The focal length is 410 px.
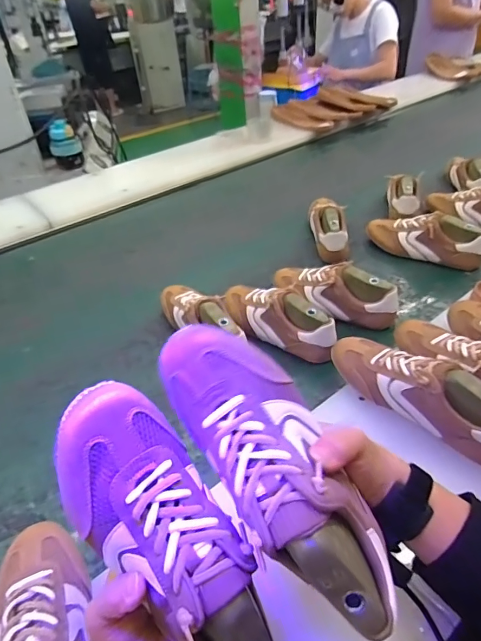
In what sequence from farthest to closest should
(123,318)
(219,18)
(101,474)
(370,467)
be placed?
(219,18) > (123,318) > (370,467) > (101,474)

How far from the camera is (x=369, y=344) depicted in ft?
1.882

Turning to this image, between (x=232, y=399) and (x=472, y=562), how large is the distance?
264 millimetres

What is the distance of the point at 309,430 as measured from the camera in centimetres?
31.6

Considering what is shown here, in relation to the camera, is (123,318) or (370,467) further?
(123,318)

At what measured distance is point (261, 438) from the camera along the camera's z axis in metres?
0.284

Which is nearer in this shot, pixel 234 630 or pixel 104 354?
pixel 234 630

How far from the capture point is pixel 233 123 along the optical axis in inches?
82.32

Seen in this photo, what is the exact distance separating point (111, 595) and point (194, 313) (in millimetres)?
462

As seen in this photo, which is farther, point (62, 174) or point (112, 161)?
point (112, 161)

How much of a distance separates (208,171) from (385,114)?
0.970 m

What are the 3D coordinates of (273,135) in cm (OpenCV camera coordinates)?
(11.6, -65.6, 145.8)

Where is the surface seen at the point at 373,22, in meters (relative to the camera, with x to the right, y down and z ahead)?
(0.664, -1.489, 2.060)

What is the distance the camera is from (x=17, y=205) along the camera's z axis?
1109 mm

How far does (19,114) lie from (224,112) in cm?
101.7

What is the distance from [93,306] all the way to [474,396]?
720 millimetres

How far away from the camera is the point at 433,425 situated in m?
0.489

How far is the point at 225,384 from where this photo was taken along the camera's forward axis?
0.299 metres

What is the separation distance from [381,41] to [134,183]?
1.629m

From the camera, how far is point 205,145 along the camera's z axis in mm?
1484

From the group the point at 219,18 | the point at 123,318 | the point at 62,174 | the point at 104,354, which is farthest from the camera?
the point at 219,18

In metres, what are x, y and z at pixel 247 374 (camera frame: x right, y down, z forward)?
(0.005, 0.040, 0.304)

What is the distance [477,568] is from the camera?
35.4 cm
